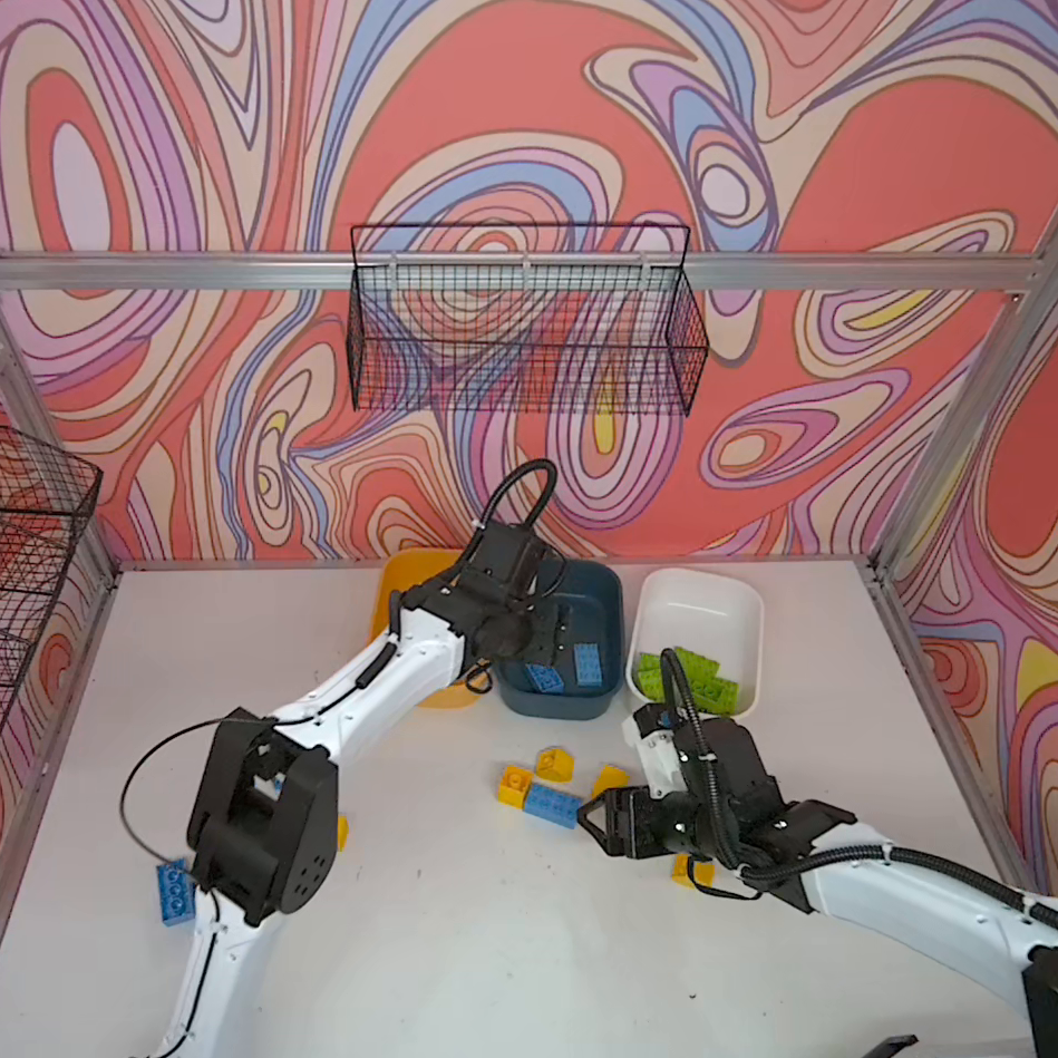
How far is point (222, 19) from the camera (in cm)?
77.7
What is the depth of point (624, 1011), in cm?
82.9
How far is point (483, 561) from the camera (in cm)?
75.2
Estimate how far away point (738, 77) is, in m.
0.82
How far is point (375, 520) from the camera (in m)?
1.24
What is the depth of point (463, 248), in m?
0.94
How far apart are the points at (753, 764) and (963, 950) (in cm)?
21.4
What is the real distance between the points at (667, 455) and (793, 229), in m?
0.32
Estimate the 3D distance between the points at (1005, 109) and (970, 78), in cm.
5.1
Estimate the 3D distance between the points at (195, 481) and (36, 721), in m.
0.39
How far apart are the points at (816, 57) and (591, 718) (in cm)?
74.3
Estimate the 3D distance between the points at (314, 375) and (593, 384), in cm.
36.3
